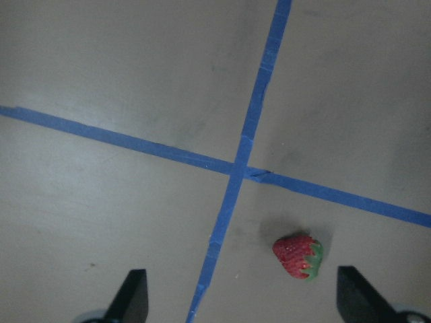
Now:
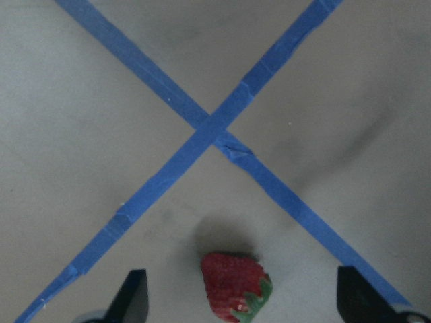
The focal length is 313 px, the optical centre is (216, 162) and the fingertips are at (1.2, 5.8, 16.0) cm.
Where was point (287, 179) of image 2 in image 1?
[300, 176]
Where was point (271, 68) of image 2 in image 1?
[255, 119]
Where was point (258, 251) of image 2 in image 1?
[305, 227]
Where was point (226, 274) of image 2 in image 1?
[288, 250]
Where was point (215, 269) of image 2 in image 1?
[281, 250]
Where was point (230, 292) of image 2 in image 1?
[294, 260]
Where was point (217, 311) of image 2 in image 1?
[293, 274]
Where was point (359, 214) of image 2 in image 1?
[360, 175]
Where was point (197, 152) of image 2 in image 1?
[237, 187]
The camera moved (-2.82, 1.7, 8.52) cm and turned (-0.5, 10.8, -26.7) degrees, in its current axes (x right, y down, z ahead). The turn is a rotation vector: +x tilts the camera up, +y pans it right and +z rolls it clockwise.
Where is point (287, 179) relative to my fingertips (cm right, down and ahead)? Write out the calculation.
In image 1: (300, 176)
Lens distortion: small
Without the rotation = (300, 176) rotated by (0.5, -10.8, 26.7) degrees = (227, 195)
Shift in x = 227 - 287 = -60 px
Pixels from centre = 227 - 216 = 11 px
Depth = (focal length * move right - pixels from centre * move ahead) / shift = (313 * (-2.82) - 11 * 8.52) / (-60) = (-882.66 - 93.72) / (-60) = -976.38 / (-60) = 16.3 cm
Right of the camera = (x - centre x) * depth / focal length = (287 - 216) * 16.3 / 313 = 3.7 cm
Down from the camera = (y - centre y) * depth / focal length = (179 - 162) * 16.3 / 313 = 0.9 cm
Offset = (right, down, depth) - fingertips = (3.7, 0.9, 16.3) - (1.2, 5.8, 16.0) = (2.5, -4.9, 0.3) cm
Between the fingers? no
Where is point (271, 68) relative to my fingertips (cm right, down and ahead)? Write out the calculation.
In image 1: (255, 119)
Lens distortion: small
Without the rotation = (255, 119) rotated by (0.5, -10.8, 26.7) degrees = (214, 125)
Shift in x = 214 - 271 = -57 px
Pixels from centre = 214 - 216 = -2 px
Depth = (focal length * move right - pixels from centre * move ahead) / shift = (313 * (-2.82) - (-2) * 8.52) / (-57) = (-882.66 - (-17.04)) / (-57) = -865.62 / (-57) = 15.2 cm
Right of the camera = (x - centre x) * depth / focal length = (271 - 216) * 15.2 / 313 = 2.7 cm
Down from the camera = (y - centre y) * depth / focal length = (68 - 162) * 15.2 / 313 = -4.6 cm
Offset = (right, down, depth) - fingertips = (2.7, -4.6, 15.2) - (1.2, 5.8, 16.0) = (1.5, -10.4, -0.8) cm
Between the fingers? no
